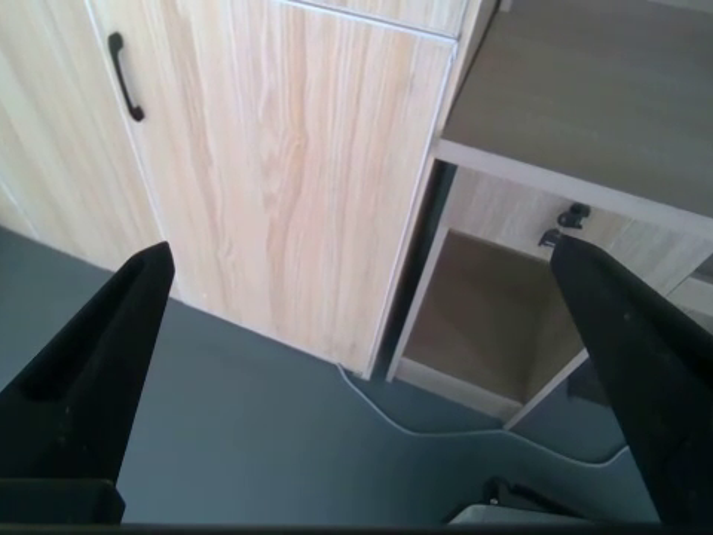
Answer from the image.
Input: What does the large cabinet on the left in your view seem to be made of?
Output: It seems to be made of pale wood or a wood-look board.
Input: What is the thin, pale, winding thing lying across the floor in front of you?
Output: Cable
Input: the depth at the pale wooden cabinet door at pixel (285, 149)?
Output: 643 millimetres
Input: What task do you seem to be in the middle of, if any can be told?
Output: Unclear; gripper open, holding nothing
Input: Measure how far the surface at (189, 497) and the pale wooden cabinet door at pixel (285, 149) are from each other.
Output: 728 millimetres
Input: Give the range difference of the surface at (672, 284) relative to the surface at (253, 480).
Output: -355 millimetres
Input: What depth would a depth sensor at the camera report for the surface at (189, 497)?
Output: 941 millimetres
